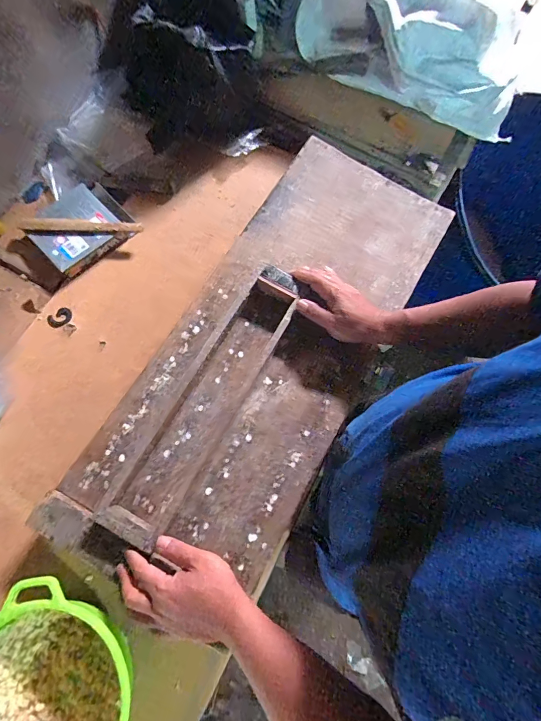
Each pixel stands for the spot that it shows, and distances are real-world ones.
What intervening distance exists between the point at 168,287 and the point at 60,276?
0.18m

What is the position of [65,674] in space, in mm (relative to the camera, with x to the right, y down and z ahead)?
(-257, 393, 480)

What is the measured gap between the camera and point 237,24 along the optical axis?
2.295 ft

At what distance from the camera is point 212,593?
42.6 centimetres

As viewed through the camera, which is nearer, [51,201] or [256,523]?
[256,523]

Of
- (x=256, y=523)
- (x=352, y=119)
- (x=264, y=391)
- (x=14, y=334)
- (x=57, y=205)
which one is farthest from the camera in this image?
(x=352, y=119)

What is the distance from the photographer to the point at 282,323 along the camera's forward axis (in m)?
0.57

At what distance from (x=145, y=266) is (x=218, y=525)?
45.7 centimetres

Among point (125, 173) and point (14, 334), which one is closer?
point (14, 334)

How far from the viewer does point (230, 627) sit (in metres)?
0.42

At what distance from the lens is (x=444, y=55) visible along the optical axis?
0.67m

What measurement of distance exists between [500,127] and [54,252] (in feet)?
3.05

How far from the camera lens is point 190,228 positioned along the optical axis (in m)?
0.72

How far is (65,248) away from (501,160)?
0.98 m

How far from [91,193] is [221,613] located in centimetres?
71.3

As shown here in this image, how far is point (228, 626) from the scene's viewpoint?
0.42 m

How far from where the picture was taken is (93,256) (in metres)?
0.68

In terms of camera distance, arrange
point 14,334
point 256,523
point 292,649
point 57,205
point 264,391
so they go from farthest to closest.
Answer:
point 57,205
point 14,334
point 264,391
point 256,523
point 292,649

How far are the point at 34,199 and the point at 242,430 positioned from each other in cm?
62.4

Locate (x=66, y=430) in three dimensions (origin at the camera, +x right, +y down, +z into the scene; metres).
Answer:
(-0.317, 0.109, 0.596)

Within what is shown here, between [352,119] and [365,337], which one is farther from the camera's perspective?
[352,119]

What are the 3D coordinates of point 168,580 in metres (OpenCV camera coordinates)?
(-0.114, 0.247, 0.430)

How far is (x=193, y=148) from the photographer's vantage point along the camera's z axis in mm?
731
